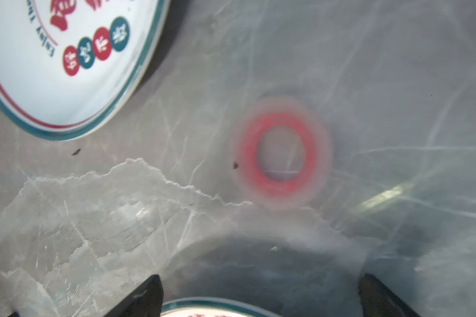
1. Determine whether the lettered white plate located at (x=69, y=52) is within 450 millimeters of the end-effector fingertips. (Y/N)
Y
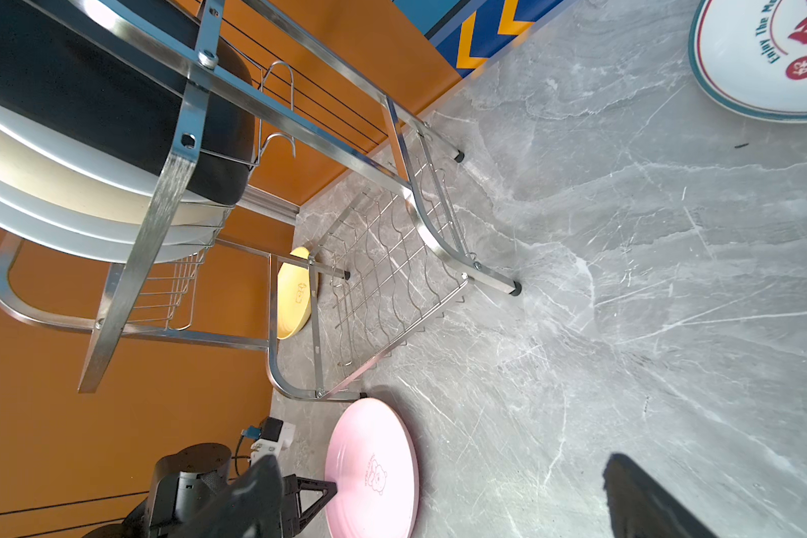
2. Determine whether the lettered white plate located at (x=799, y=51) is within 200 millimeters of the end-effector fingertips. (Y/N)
N
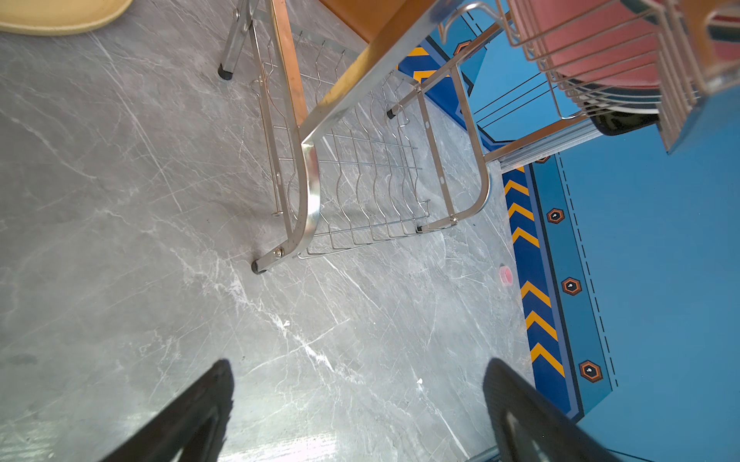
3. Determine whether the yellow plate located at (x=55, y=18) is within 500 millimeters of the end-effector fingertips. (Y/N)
Y
